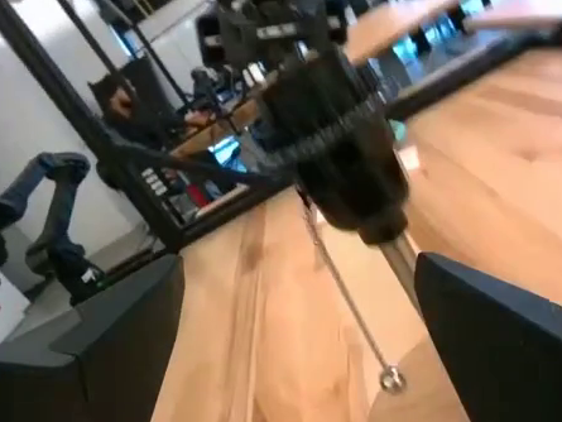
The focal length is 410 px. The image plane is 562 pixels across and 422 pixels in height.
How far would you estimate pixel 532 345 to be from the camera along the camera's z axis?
6.9cm

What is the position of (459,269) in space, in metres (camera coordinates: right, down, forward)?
(0.040, 0.013, 0.094)

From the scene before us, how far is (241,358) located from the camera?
1.373ft

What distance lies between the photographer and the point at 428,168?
536mm

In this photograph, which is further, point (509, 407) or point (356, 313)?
point (356, 313)

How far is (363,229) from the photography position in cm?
14.6

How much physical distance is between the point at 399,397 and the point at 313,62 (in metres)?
0.244

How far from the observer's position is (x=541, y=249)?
32.1 centimetres

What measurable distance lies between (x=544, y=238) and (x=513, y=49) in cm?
51.7

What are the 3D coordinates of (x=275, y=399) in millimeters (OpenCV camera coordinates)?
(-4, 156, 345)

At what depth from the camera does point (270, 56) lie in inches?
20.49

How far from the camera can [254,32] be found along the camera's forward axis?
47.5 cm

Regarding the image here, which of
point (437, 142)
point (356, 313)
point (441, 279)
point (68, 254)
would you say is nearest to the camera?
point (441, 279)

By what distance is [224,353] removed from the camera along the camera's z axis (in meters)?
0.442

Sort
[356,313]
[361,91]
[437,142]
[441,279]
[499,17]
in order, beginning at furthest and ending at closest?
[499,17] → [437,142] → [356,313] → [361,91] → [441,279]

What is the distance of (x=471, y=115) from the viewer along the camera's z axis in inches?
23.62

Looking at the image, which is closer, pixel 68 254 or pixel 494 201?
pixel 494 201

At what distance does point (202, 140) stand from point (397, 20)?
1.192m

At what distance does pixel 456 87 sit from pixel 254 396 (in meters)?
0.629

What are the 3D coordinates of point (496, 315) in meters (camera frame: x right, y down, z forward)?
(0.040, 0.019, 0.077)

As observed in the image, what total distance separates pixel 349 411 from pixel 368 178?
8.85 inches

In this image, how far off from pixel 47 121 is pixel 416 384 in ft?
15.236

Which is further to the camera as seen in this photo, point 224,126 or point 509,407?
point 224,126
